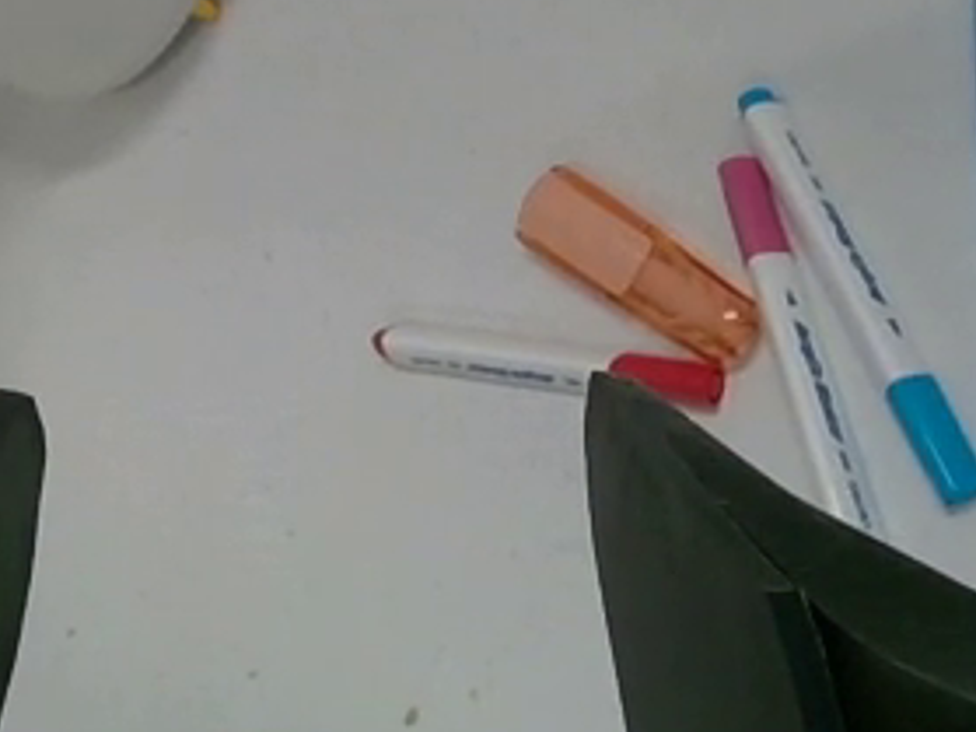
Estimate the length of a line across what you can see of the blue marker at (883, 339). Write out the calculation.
Real span ≈ 12.3 cm
Endpoints: (749, 91), (971, 500)
Span in pixels = √((971 − 749)² + (500 − 91)²) = 465 px
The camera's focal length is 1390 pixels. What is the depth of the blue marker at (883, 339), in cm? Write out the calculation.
Distance = focal length × real span ÷ span in pixels = 1390 × 12.3 ÷ 465 = 36.8 cm
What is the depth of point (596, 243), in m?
0.400
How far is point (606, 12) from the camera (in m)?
0.433
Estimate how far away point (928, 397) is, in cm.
33.0
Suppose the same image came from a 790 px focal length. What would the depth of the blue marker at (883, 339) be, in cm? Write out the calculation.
Distance = focal length × real span ÷ span in pixels = 790 × 12.3 ÷ 465 = 20.9 cm
